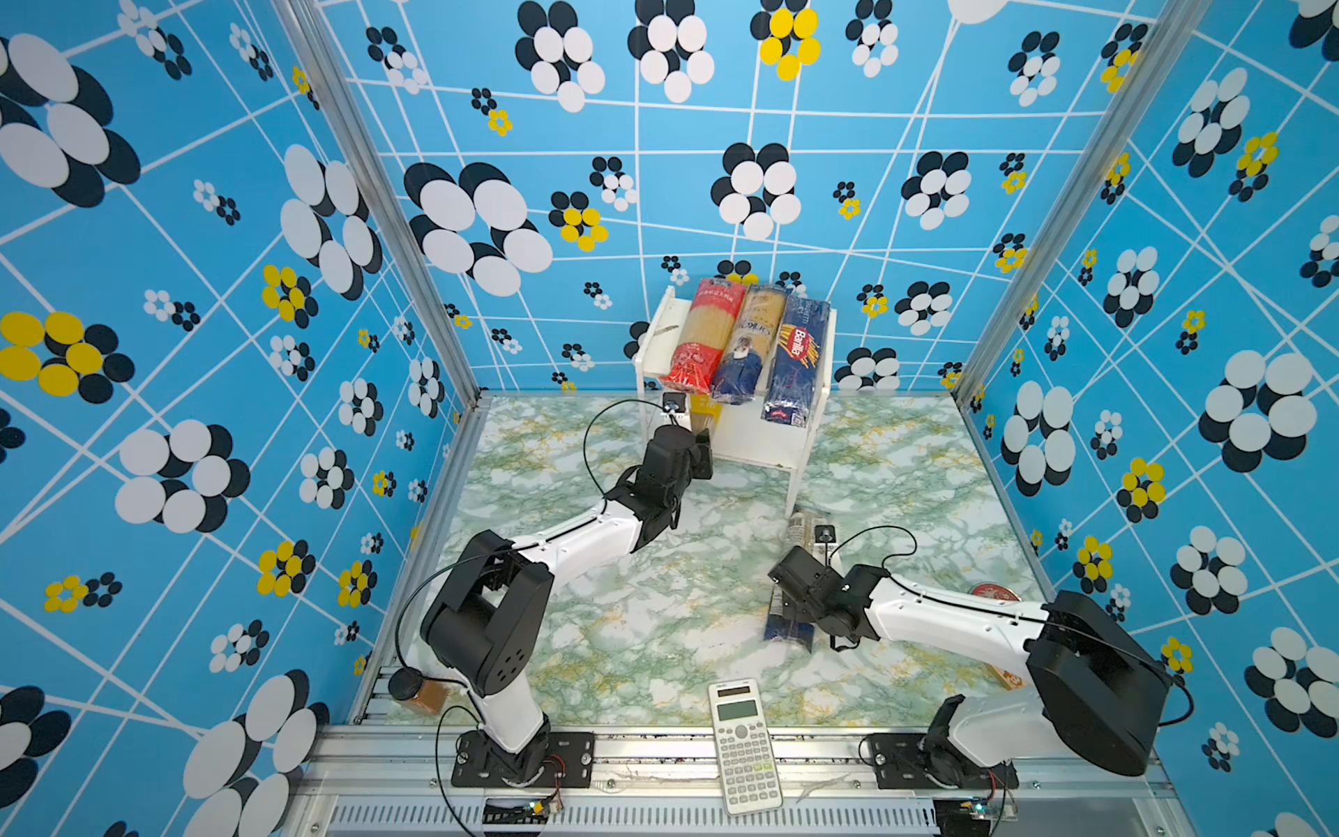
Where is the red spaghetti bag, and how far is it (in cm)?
(694, 363), 74.3 cm
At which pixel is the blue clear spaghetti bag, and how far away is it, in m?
(740, 374), 0.736 m
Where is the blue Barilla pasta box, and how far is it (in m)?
(793, 383), 0.719 m
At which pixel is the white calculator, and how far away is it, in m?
(745, 756), 0.743 m
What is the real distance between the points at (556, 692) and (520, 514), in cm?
35.0
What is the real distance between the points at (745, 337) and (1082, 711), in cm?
58.6
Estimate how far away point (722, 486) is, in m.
1.066
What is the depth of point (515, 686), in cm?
56.4
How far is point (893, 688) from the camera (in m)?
0.818
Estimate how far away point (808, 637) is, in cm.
85.3
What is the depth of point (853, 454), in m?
1.115
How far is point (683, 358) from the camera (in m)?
0.748
